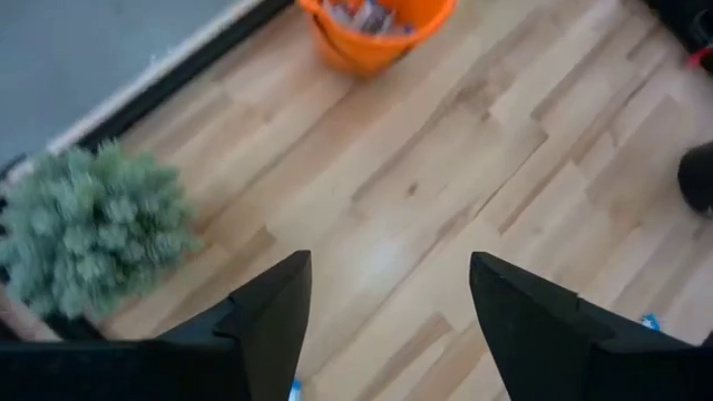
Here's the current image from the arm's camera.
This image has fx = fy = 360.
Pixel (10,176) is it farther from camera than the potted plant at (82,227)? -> yes
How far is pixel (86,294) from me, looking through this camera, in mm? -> approx. 281 millimeters
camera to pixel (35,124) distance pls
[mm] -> approx. 437 millimeters
